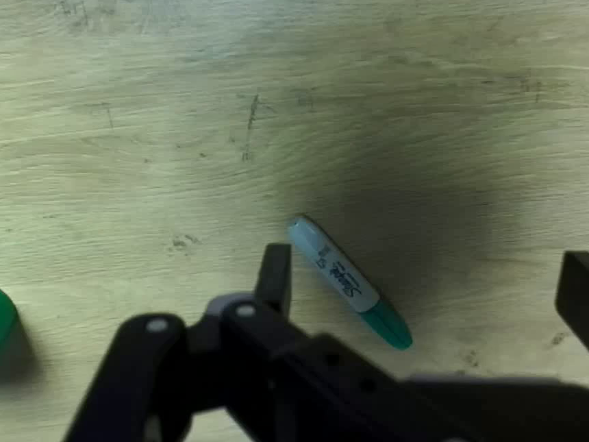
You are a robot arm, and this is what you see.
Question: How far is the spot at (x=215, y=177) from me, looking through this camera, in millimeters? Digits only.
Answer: 328

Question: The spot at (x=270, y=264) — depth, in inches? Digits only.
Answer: 5.5

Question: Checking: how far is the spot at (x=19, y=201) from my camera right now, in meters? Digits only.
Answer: 0.333

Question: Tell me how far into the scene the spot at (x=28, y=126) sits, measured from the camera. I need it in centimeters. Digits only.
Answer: 31.1

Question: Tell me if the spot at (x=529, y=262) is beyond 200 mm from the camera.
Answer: yes

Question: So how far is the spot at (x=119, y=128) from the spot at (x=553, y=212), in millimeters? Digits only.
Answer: 294

